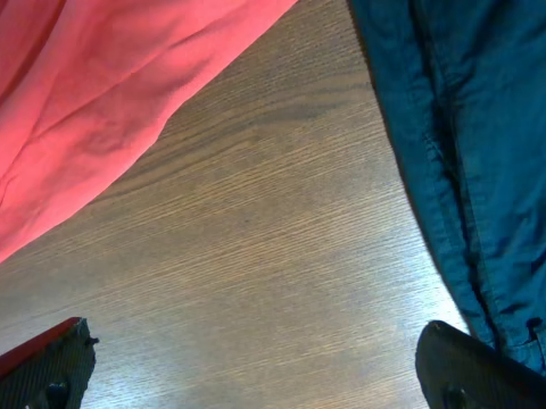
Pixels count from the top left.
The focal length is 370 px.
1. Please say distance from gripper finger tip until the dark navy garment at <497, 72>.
~23.1 cm
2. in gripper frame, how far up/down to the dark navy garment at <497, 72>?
5.1 cm up
